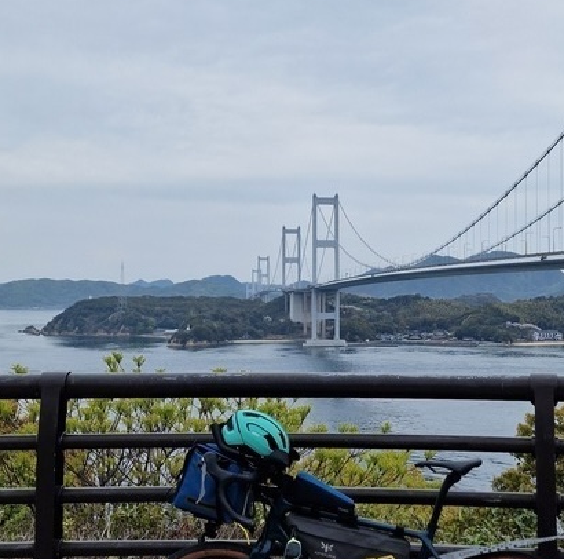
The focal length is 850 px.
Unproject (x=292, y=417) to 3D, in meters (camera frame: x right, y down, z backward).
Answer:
(0.07, 0.84, -5.18)

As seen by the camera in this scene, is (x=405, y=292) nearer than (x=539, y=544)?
No

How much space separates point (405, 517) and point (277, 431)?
8.49 feet

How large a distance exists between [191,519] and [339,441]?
61.1 inches

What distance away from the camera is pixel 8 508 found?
474 cm

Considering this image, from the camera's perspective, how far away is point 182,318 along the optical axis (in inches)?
1624

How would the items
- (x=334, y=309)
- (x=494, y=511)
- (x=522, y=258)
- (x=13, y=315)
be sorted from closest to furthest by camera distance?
(x=494, y=511)
(x=522, y=258)
(x=334, y=309)
(x=13, y=315)

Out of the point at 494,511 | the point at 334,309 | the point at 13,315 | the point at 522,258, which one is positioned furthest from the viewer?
the point at 13,315

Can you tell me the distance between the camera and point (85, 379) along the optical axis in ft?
9.06

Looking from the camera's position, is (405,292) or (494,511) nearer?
(494,511)

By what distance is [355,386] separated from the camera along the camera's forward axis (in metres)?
2.64

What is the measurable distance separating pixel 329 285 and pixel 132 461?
3207 cm

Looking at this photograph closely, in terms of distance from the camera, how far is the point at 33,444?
2774mm

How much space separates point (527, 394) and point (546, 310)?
81.8 ft

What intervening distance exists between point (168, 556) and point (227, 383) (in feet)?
1.84

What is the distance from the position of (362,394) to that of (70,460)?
9.05 feet

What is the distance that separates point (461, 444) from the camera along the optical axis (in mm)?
2583

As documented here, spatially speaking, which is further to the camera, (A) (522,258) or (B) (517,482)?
(A) (522,258)

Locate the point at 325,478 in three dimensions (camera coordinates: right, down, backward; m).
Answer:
(0.24, 1.08, -4.64)

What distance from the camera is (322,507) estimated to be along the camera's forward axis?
2.38 metres

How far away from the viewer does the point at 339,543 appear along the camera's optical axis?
7.68 feet

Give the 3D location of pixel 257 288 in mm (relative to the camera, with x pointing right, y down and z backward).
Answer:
(-2052, 783, -74779)

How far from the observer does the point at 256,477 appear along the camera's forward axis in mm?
2339
